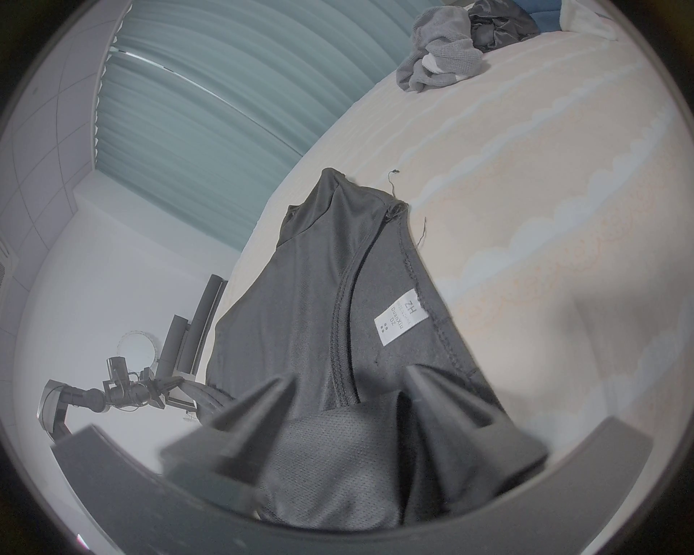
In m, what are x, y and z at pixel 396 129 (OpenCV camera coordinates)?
(0.071, -0.211, 0.219)

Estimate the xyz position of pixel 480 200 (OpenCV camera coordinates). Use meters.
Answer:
(0.081, -0.047, 0.093)

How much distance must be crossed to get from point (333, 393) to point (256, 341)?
175 mm

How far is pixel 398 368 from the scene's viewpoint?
3.49 inches

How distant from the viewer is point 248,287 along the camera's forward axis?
16.94 inches

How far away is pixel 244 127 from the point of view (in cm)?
110.9

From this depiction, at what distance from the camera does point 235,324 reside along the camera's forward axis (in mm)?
358

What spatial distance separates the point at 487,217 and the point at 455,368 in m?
0.08

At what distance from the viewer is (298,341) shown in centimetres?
16.3

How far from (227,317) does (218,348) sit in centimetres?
8.6

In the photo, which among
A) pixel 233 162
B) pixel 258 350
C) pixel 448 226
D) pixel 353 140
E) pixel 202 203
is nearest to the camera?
pixel 448 226

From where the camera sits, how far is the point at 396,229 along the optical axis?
133 millimetres

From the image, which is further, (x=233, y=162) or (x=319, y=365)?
(x=233, y=162)

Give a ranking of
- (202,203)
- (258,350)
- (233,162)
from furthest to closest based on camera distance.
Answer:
(202,203) > (233,162) > (258,350)

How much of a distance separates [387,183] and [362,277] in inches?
4.10

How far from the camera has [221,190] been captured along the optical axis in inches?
62.38

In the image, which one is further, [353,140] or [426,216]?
[353,140]

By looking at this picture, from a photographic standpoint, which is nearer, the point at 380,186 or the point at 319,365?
the point at 319,365

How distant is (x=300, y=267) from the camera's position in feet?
0.74

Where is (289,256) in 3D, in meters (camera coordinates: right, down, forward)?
(-0.086, -0.032, 0.272)

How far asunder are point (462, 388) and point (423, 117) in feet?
0.92

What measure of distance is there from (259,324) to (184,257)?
2.44 meters

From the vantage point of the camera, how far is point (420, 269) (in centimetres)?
10.5
